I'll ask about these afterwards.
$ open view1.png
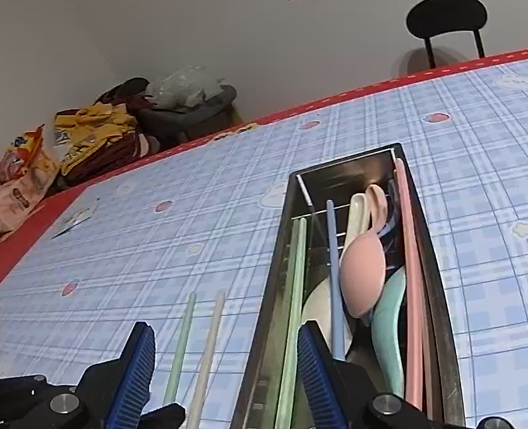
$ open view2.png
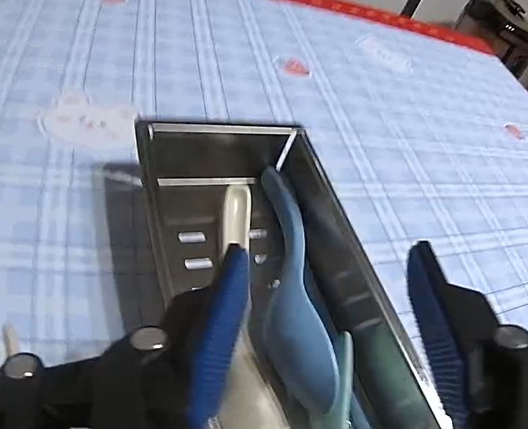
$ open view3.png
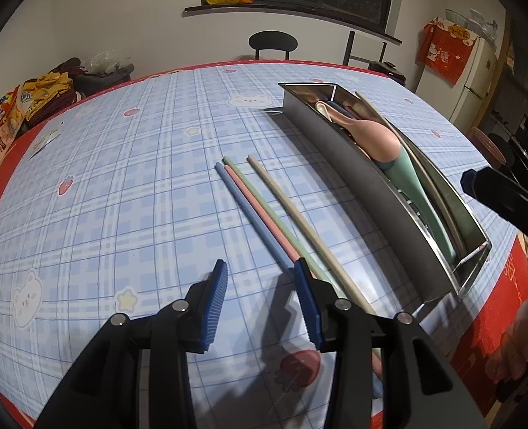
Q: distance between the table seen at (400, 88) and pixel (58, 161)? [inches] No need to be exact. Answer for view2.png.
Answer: Just about 13 inches.
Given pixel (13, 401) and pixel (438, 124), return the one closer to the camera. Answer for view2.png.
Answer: Pixel (13, 401) is closest.
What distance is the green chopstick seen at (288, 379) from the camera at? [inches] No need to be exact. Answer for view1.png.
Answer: 7 inches from the camera.
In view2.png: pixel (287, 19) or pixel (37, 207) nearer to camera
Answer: Pixel (37, 207).
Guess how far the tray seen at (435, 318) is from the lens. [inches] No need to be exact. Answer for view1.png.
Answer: 6 inches.
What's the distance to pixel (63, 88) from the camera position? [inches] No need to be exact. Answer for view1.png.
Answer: The depth is 45 inches.
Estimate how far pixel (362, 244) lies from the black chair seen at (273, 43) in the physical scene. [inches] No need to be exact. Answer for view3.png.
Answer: It's about 43 inches.
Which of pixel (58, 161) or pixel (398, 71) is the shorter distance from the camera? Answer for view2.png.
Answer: Should be pixel (58, 161).
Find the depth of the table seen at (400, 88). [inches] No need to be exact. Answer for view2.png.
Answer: The camera is 16 inches from the table seen at (400, 88).
